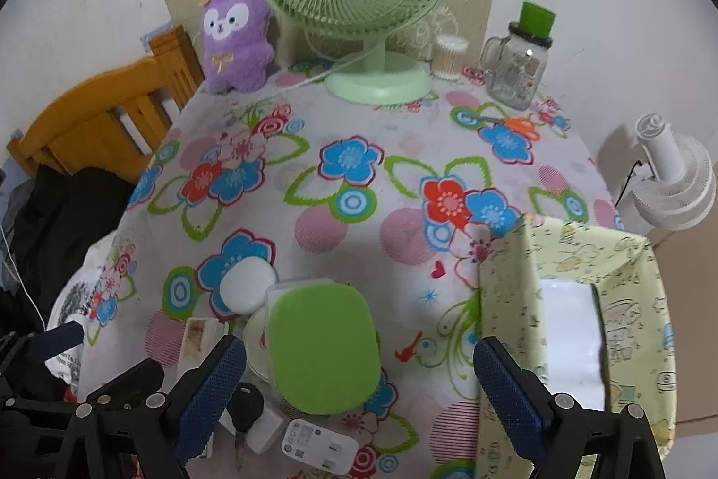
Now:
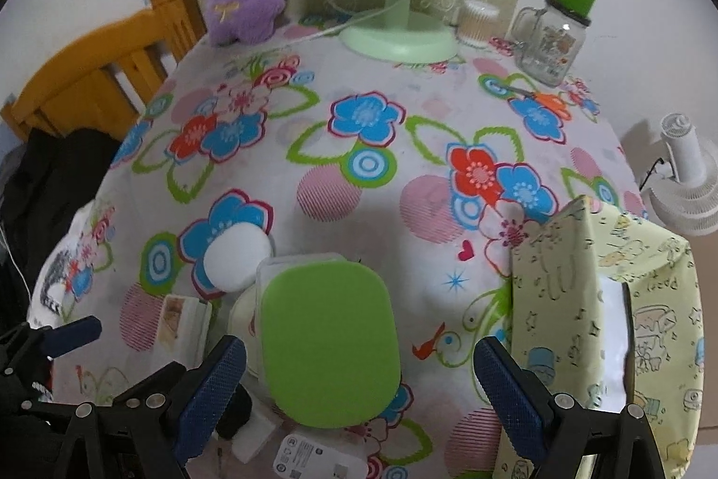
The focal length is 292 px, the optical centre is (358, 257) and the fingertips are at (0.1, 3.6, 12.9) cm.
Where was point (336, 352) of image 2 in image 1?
[328, 354]
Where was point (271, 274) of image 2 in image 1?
[275, 297]
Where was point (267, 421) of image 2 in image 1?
[276, 416]
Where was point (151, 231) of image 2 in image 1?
[171, 265]
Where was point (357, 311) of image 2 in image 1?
[344, 322]
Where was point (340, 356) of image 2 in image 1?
[332, 357]
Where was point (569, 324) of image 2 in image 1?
[516, 320]
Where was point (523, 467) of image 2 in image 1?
[496, 448]
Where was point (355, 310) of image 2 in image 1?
[342, 321]
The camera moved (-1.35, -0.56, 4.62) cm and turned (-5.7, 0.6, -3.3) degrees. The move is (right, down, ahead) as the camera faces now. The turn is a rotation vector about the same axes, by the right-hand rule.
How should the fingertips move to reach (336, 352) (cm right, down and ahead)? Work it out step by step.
Match in image 1: (328, 354)
Lens distortion: small
Without the rotation = (328, 354) rotated by (5.7, -0.6, 3.3) degrees = (321, 321)
Parallax in y = 321 − 352 = -31 px
Pixels from centre = 321 − 257 = 64 px
Depth = (focal length × move down − pixels from centre × move ahead) ÷ parallax = (292 × (-0.56) − 64 × 4.62) ÷ (-31) = (-163.52 − 295.68) ÷ (-31) = -459.2 ÷ (-31) = 14.8 cm
Right of the camera ≈ -1.2 cm
Down from the camera ≈ 5.0 cm
From the fingertips = (right, down, depth) − fingertips = (-1.2, 5.0, 14.8) − (0.1, 3.6, 12.9) = (-1.3, 1.4, 1.9) cm
Would closing now pinch that exact spot? maybe
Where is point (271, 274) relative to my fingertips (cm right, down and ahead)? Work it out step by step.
Match in image 1: (275, 297)
Lens distortion: small
Without the rotation = (275, 297) rotated by (5.7, -0.6, 3.3) degrees = (271, 263)
Parallax in y = 263 − 274 = -11 px
Pixels from centre = 263 − 257 = 6 px
Depth = (focal length × move down − pixels from centre × move ahead) ÷ parallax = (292 × (-0.56) − 6 × 4.62) ÷ (-11) = (-163.52 − 27.72) ÷ (-11) = -191.24 ÷ (-11) = 17.4 cm
Right of the camera ≈ -5.4 cm
Down from the camera ≈ 1.1 cm
From the fingertips = (right, down, depth) − fingertips = (-5.4, 1.1, 17.4) − (0.1, 3.6, 12.9) = (-5.5, -2.5, 4.5) cm
Would closing now pinch that exact spot? no
